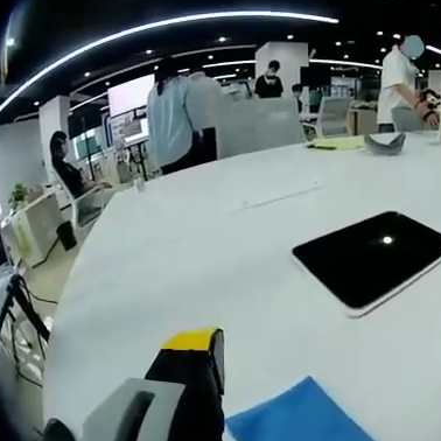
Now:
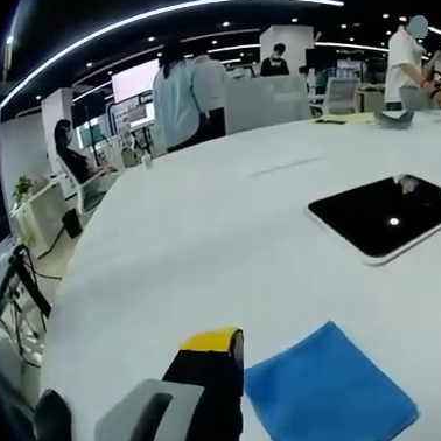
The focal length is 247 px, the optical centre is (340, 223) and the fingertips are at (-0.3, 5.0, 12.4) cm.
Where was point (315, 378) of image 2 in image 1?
[294, 428]
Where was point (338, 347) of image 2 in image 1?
[316, 400]
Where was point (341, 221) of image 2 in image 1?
[324, 268]
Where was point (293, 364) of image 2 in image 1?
[275, 414]
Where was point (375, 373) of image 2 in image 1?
[348, 425]
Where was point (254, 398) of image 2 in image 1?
[241, 440]
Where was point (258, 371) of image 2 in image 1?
[244, 418]
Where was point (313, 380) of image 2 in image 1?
[292, 429]
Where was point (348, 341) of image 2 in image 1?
[325, 395]
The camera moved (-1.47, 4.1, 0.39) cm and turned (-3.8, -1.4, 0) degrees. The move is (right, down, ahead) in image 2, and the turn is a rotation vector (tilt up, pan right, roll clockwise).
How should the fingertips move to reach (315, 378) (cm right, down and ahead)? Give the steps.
Match in image 1: (294, 428)
Lens distortion: too large to triangulate
Depth ≈ 15.0 cm
Right of the camera ≈ -1.8 cm
Down from the camera ≈ 11.0 cm
From the fingertips = (right, down, depth) - fingertips = (-1.8, 11.0, 15.0) - (-0.3, 5.0, 12.4) = (-1.5, 6.0, 2.6) cm
Between the fingers? no
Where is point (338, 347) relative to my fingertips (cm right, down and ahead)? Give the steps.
Match in image 1: (316, 400)
Lens distortion: too large to triangulate
Depth ≈ 17.1 cm
Right of the camera ≈ -0.1 cm
Down from the camera ≈ 9.4 cm
From the fingertips = (right, down, depth) - fingertips = (-0.1, 9.4, 17.1) - (-0.3, 5.0, 12.4) = (0.2, 4.4, 4.7) cm
Between the fingers? no
